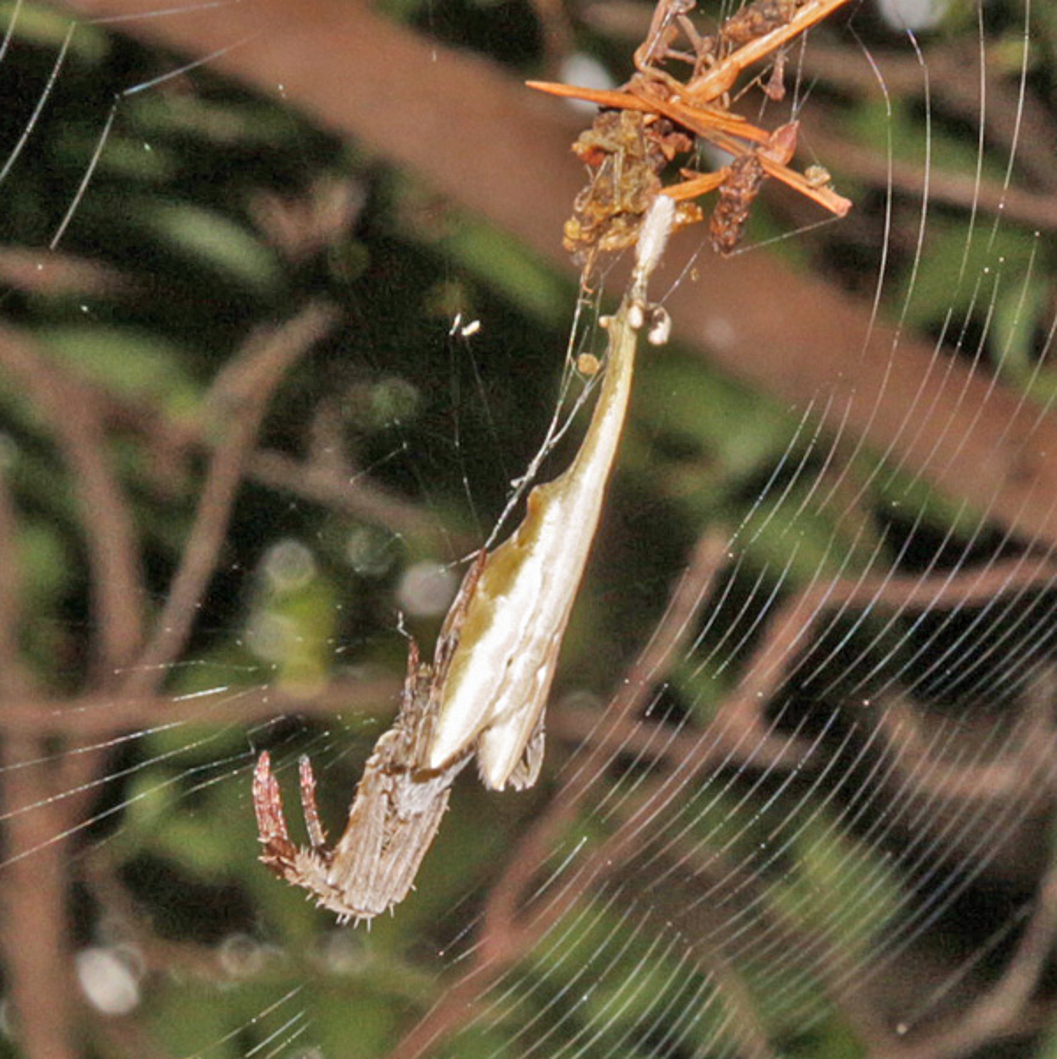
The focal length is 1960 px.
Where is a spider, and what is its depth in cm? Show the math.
Pixel: (377, 800)
Edge pixels: (317, 903), (483, 554)
Span in pixels = √((483 − 317)² + (903 − 554)²) = 386 px
Physical span ≈ 1.2 cm
Depth = focal length × physical span ÷ span in pixels = 1960 × 1.2 ÷ 386 = 6.1 cm
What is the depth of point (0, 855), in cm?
9.1
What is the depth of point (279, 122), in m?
0.076
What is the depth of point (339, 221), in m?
0.074
